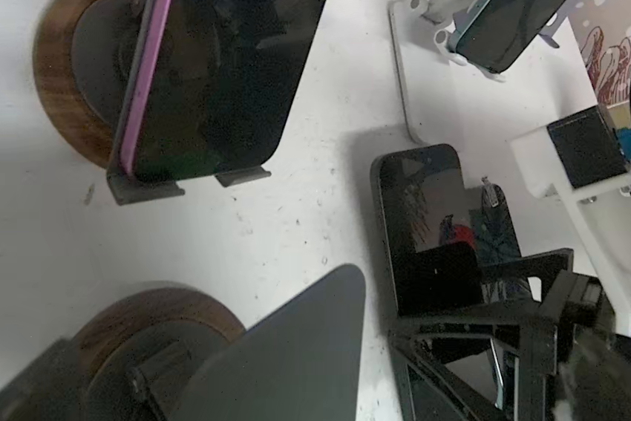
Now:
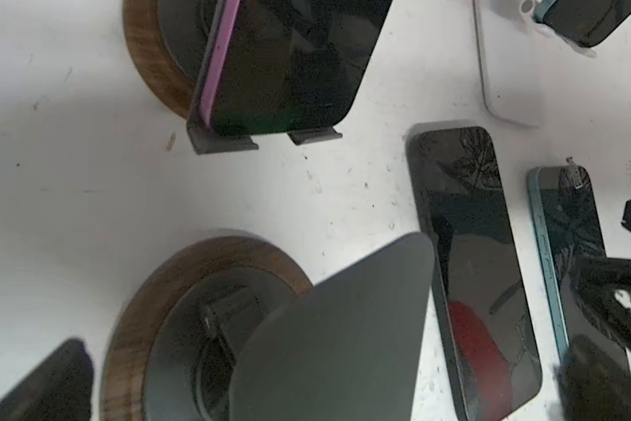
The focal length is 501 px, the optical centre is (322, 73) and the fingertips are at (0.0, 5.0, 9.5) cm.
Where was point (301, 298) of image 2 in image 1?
[235, 344]
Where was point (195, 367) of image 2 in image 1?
out of view
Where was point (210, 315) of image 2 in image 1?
[138, 376]
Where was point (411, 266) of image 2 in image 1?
[345, 297]
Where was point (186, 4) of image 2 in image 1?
[103, 49]
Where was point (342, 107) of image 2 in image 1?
[269, 145]
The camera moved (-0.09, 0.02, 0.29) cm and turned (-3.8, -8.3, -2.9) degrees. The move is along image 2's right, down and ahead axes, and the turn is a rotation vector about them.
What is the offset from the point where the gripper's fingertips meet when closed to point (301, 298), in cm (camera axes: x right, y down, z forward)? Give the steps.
Same point in image 1: (235, 344)
Lens distortion: small
Without the rotation = (235, 344) rotated by (3.8, 8.3, 2.9) degrees = (298, 296)
Shift in x = 298 - 301 = -3 px, too small to triangulate
Depth by eye: about 11.1 cm
Right of the camera: about -0.5 cm
Down from the camera: about 4.7 cm
From the fingertips = (right, down, depth) - fingertips = (-0.5, 4.7, 11.1) - (0.0, 5.0, 9.5) = (-0.5, -0.3, 1.6) cm
Between the fingers? no
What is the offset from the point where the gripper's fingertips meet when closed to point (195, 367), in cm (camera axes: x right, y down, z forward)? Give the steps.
Same point in image 1: out of view, so can't triangulate
Depth by eye: about 17.9 cm
Right of the camera: about -4.5 cm
Down from the camera: about 9.8 cm
From the fingertips = (right, down, depth) - fingertips = (-4.5, 9.8, 17.9) - (0.0, 5.0, 9.5) = (-4.5, 4.8, 8.4) cm
Between the fingers? no
